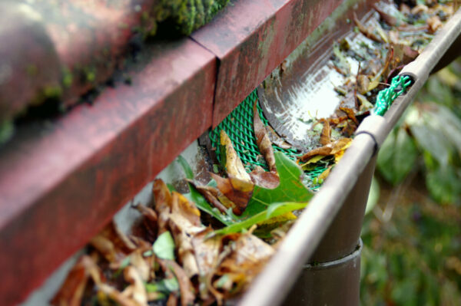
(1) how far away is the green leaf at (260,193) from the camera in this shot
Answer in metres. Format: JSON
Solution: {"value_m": 0.494}
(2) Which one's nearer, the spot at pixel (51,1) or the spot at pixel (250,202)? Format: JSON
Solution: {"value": "spot at pixel (51,1)"}
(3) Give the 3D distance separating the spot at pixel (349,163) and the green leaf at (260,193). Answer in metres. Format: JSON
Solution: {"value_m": 0.073}
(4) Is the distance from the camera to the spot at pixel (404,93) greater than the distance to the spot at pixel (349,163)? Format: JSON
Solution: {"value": true}
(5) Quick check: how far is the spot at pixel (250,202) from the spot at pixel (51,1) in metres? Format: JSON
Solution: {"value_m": 0.193}
